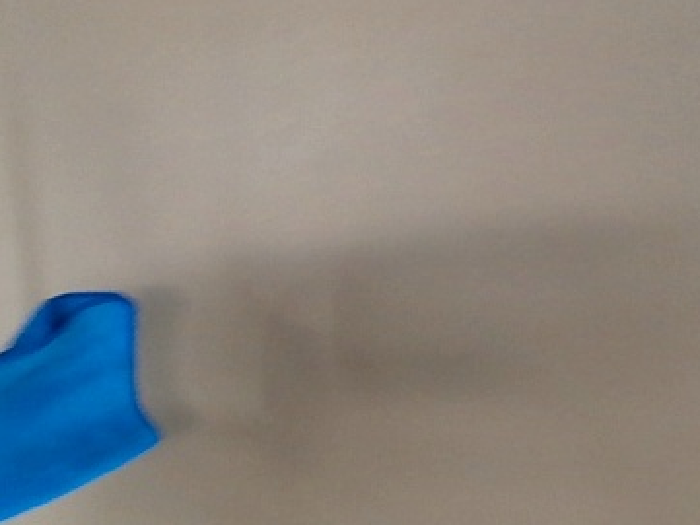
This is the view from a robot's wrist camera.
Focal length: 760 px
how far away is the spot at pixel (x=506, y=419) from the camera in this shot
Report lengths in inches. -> About 22.4 in
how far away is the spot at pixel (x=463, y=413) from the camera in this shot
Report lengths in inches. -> About 23.0 in
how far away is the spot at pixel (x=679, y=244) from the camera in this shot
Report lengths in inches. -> About 19.2 in
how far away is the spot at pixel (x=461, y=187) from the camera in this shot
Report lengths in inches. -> About 21.9 in
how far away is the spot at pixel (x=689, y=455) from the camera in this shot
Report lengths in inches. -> About 19.9 in
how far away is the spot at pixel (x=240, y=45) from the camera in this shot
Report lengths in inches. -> About 24.6 in
